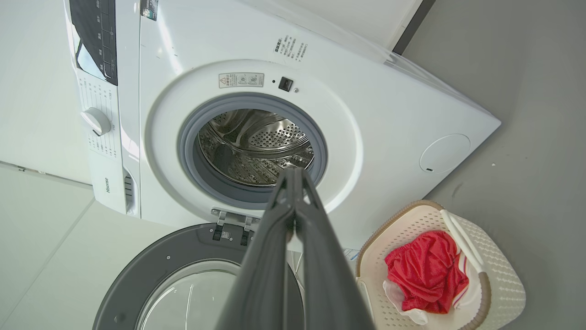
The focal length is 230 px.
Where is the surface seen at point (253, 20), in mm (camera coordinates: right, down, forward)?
(-56, -213, 336)

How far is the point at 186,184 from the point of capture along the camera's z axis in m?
0.582

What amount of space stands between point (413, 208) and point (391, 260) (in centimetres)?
16.9

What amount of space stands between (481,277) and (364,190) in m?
0.290

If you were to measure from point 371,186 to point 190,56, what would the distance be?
18.87 inches

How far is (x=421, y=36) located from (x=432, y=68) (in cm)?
18.0

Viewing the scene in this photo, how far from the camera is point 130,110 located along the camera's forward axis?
0.435 metres

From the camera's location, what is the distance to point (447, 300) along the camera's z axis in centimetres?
46.7

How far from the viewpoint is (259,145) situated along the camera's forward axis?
964 millimetres

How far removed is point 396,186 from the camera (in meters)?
0.570

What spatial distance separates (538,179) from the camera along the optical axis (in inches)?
16.02

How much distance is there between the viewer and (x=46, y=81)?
3.044 ft

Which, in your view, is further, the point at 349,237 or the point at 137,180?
the point at 349,237

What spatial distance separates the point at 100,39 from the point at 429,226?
2.453ft

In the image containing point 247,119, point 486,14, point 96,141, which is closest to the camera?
point 96,141

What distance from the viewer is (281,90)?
42.8 centimetres

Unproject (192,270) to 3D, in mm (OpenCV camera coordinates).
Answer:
(-238, 260, 543)

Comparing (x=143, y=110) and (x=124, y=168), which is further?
(x=124, y=168)

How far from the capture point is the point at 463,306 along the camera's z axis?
1.474ft

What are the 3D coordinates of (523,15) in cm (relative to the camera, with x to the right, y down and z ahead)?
(55.3, -34.8, 49.8)

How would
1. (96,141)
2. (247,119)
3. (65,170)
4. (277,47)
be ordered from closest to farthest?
(277,47)
(96,141)
(247,119)
(65,170)

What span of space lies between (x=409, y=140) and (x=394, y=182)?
0.125m

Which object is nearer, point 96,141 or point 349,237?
point 96,141
